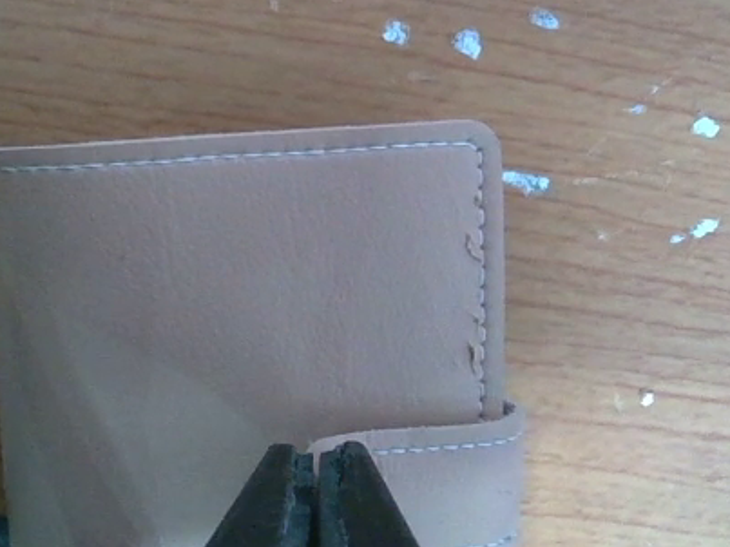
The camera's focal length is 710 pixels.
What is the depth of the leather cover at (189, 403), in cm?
10.4
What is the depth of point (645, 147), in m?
0.123
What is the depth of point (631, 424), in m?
0.130
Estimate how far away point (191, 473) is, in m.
0.101
